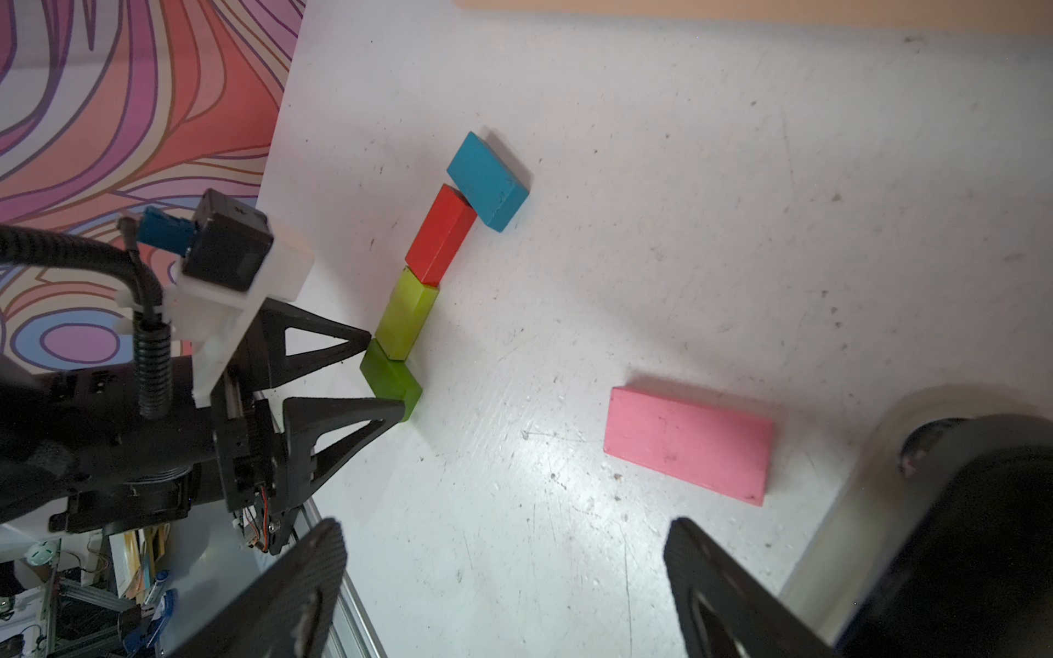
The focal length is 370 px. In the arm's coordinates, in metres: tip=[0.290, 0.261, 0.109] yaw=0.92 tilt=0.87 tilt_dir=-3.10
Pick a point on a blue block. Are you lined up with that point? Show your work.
Blue block: at (487, 181)
Where the gripper would land, going straight down: (639, 475)
Error right in the image ~ -0.080 m
Error up in the image ~ 0.156 m
Image right, in the arm's axes = (cos(yaw), sin(yaw)) = (cos(0.92), sin(0.92)) = (0.606, 0.796)
Image up, in the arm's axes = (-sin(yaw), cos(yaw)) = (-0.796, 0.606)
Move = error right * image right + error up * image up = -0.080 * (0.606, 0.796) + 0.156 * (-0.796, 0.606) = (-0.173, 0.031) m
New position = tip + move = (0.290, 0.261) + (-0.173, 0.031) = (0.117, 0.292) m
Length of the move = sqrt((-0.173)**2 + 0.031**2) = 0.176 m
Lined up (within 0.02 m)? 0.176 >= 0.02, so no
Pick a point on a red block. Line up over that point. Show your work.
Red block: at (442, 236)
Where the gripper would land, going straight down: (639, 475)
Error right in the image ~ -0.121 m
Error up in the image ~ 0.133 m
Image right, in the arm's axes = (cos(yaw), sin(yaw)) = (cos(0.92), sin(0.92)) = (0.606, 0.796)
Image up, in the arm's axes = (-sin(yaw), cos(yaw)) = (-0.796, 0.606)
Move = error right * image right + error up * image up = -0.121 * (0.606, 0.796) + 0.133 * (-0.796, 0.606) = (-0.179, -0.016) m
New position = tip + move = (0.290, 0.261) + (-0.179, -0.016) = (0.111, 0.245) m
Length of the move = sqrt((-0.179)**2 + (-0.016)**2) = 0.180 m
Lined up before the move (within 0.02 m)? 0.180 >= 0.02, so no
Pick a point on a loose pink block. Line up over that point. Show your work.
Loose pink block: at (690, 444)
Where the gripper would land, going straight down: (639, 475)
Error right in the image ~ 0.026 m
Error up in the image ~ 0.016 m
Image right, in the arm's axes = (cos(yaw), sin(yaw)) = (cos(0.92), sin(0.92)) = (0.606, 0.796)
Image up, in the arm's axes = (-sin(yaw), cos(yaw)) = (-0.796, 0.606)
Move = error right * image right + error up * image up = 0.026 * (0.606, 0.796) + 0.016 * (-0.796, 0.606) = (0.003, 0.030) m
New position = tip + move = (0.290, 0.261) + (0.003, 0.030) = (0.293, 0.291) m
Length of the move = sqrt(0.003**2 + 0.030**2) = 0.030 m
Lined up before the move (within 0.02 m)? 0.030 >= 0.02, so no
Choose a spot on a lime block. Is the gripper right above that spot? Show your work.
Lime block: at (406, 311)
Where the gripper would land, going straight down: (639, 475)
Error right in the image ~ -0.160 m
Error up in the image ~ 0.089 m
Image right, in the arm's axes = (cos(yaw), sin(yaw)) = (cos(0.92), sin(0.92)) = (0.606, 0.796)
Image up, in the arm's axes = (-sin(yaw), cos(yaw)) = (-0.796, 0.606)
Move = error right * image right + error up * image up = -0.160 * (0.606, 0.796) + 0.089 * (-0.796, 0.606) = (-0.168, -0.073) m
New position = tip + move = (0.290, 0.261) + (-0.168, -0.073) = (0.122, 0.188) m
Length of the move = sqrt((-0.168)**2 + (-0.073)**2) = 0.183 m
Lined up (within 0.02 m)? 0.183 >= 0.02, so no
